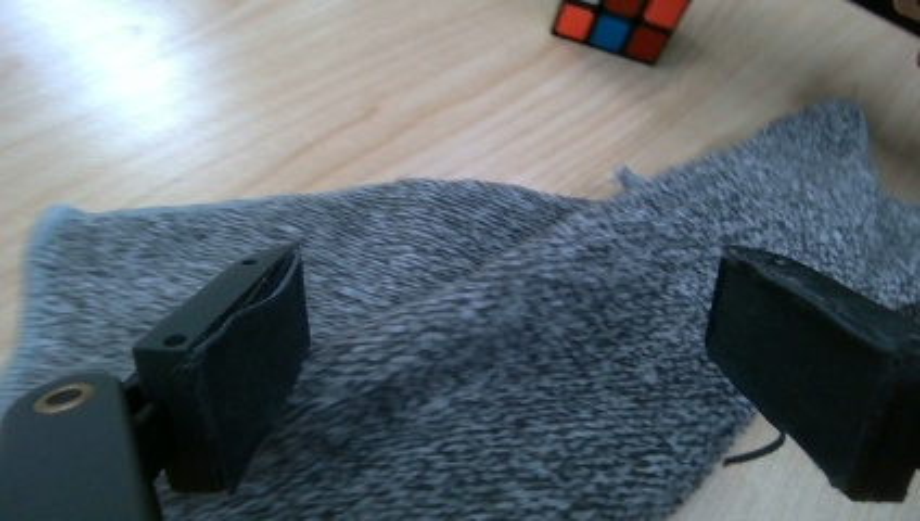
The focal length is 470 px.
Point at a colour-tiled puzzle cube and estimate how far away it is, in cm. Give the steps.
Position in the image: (623, 27)
Endpoints: (554, 32), (673, 32)
Apparent size = 673 - 554 = 119 px
Actual size ≈ 5.7 cm
Distance from the camera = focal length * actual size / apparent size = 470 * 5.7 / 119 = 22.5 cm
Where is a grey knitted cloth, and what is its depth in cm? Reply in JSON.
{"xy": [513, 394], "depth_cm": 11.9}
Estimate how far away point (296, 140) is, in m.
0.174
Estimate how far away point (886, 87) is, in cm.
26.8
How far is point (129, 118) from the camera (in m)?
0.167
